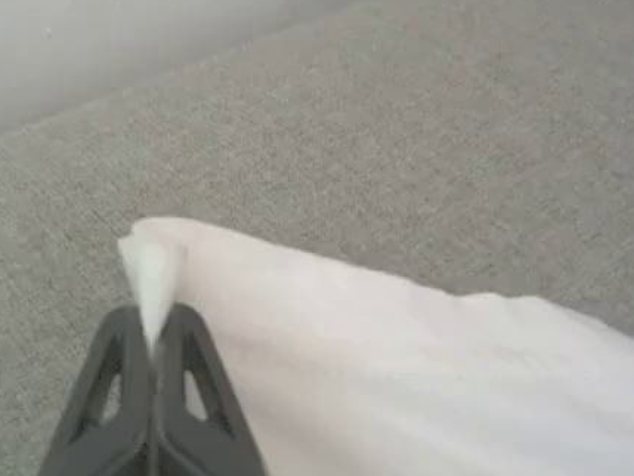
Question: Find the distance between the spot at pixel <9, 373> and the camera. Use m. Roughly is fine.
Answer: 0.15 metres

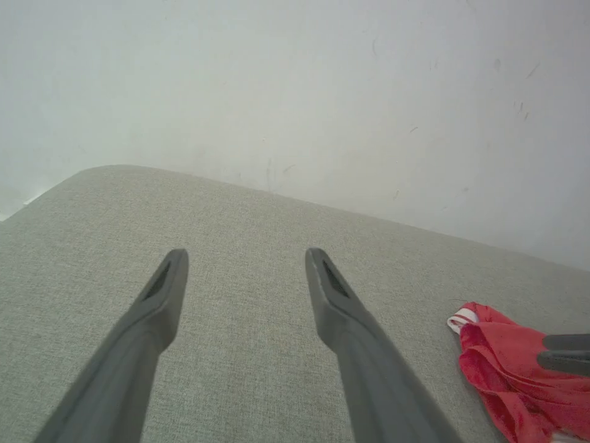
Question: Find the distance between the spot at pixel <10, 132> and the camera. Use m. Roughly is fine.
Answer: 0.57 metres

